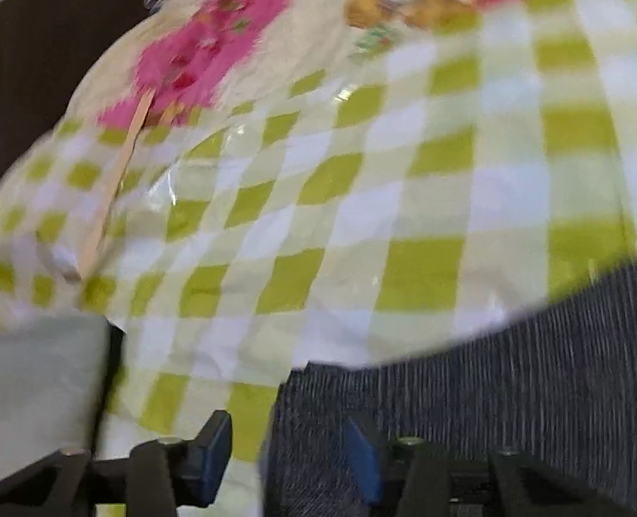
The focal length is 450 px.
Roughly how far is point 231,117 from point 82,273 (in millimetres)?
306

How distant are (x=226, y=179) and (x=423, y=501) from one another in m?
0.493

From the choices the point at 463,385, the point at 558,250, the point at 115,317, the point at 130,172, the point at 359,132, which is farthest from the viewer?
the point at 130,172

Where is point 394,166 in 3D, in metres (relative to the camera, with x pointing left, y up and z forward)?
(-0.061, 0.075, 0.354)

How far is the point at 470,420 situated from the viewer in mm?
158

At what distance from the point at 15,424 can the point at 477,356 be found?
0.471m

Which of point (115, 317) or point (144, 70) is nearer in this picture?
point (115, 317)

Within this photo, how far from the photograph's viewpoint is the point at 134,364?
0.420 meters

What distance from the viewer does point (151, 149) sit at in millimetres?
703

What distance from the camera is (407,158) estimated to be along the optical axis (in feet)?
1.152

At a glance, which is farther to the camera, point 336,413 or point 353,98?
point 353,98

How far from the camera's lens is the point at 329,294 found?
30.8cm

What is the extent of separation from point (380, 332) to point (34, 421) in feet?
1.229

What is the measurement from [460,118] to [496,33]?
0.140 m

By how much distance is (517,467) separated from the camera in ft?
0.251

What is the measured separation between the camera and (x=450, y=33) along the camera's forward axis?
17.17 inches

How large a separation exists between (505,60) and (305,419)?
35.1 cm

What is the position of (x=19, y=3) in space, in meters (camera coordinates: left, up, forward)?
(0.785, 0.746, 0.879)

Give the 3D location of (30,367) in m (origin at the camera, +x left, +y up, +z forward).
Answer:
(0.317, -0.111, 0.409)

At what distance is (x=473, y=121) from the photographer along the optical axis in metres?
0.331

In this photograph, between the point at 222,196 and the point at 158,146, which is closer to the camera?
the point at 222,196

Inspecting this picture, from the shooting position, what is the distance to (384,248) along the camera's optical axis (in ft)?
0.997

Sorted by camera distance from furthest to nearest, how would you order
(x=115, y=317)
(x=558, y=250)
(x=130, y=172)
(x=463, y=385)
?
(x=130, y=172), (x=115, y=317), (x=558, y=250), (x=463, y=385)
